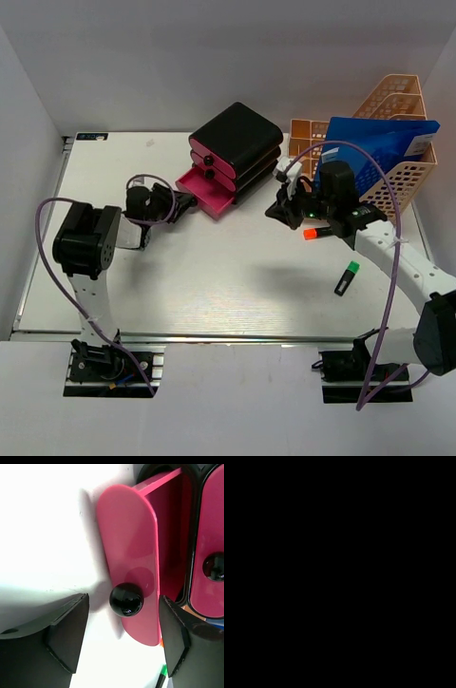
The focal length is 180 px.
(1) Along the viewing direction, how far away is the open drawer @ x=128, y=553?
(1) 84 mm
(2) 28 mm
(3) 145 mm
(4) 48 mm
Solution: 3
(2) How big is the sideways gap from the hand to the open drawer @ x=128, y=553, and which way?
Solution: right by 5 mm
